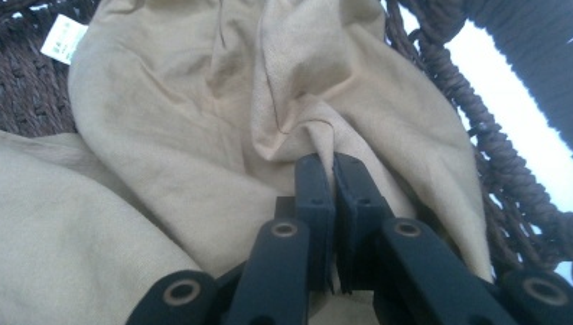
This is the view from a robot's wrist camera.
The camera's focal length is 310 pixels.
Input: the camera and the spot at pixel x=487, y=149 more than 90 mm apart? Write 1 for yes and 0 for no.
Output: 1
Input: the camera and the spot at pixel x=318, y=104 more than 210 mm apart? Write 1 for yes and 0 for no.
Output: 0
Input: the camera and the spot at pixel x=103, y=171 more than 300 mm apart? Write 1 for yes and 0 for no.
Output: 0
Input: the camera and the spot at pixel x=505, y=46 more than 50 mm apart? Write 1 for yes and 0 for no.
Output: 1
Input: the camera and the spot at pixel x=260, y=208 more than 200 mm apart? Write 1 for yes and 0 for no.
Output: 0
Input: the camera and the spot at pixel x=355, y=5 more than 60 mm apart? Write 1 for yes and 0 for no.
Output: 1
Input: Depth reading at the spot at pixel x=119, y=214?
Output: 100 mm
